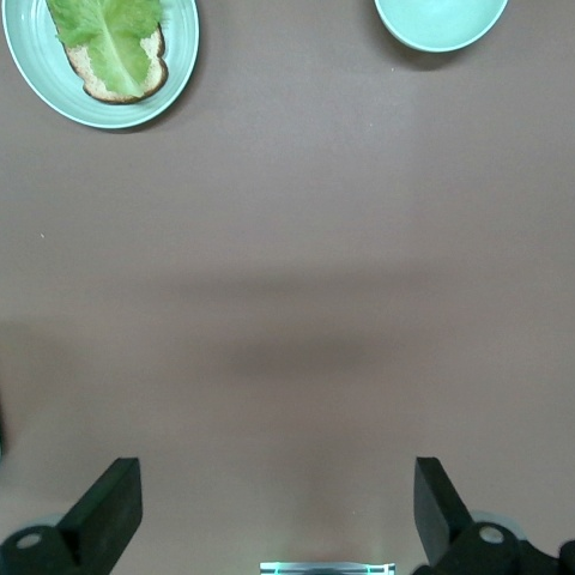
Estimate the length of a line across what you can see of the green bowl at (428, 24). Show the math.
Actual span ≈ 10.2 cm
Edge pixels: (386, 26), (491, 26)
Span in the image = 491 - 386 = 105 px
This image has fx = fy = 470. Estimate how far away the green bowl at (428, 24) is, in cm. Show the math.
Distance = focal length · actual span / span in the image = 470 · 10.2 / 105 = 45.7 cm
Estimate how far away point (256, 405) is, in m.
0.597
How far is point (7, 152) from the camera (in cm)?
52.4
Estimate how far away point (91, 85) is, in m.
0.486
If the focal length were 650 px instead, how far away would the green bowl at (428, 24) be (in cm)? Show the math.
Distance = focal length · actual span / span in the image = 650 · 10.2 / 105 = 63.1 cm
